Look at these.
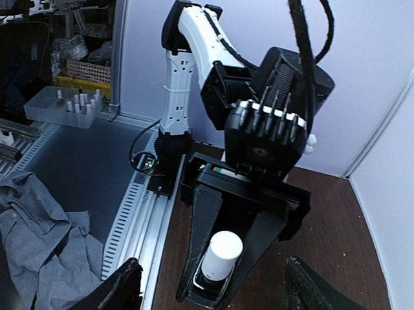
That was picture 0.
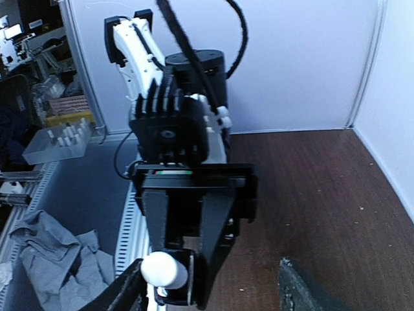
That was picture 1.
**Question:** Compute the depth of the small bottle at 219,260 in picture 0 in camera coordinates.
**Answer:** approx. 9.2 centimetres

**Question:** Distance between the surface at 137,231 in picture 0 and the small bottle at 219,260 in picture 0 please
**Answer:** approx. 42.8 centimetres

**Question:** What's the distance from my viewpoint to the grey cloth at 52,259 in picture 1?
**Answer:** approx. 37.9 centimetres

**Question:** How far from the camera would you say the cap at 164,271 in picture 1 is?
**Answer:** approx. 8.1 centimetres

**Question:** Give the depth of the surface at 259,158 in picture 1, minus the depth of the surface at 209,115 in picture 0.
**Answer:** 39.5 centimetres

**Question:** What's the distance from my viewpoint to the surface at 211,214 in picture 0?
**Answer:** approx. 13.4 centimetres

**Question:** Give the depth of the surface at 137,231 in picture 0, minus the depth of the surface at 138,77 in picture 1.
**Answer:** 15.8 centimetres

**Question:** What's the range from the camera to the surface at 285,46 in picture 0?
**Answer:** approx. 57.2 centimetres

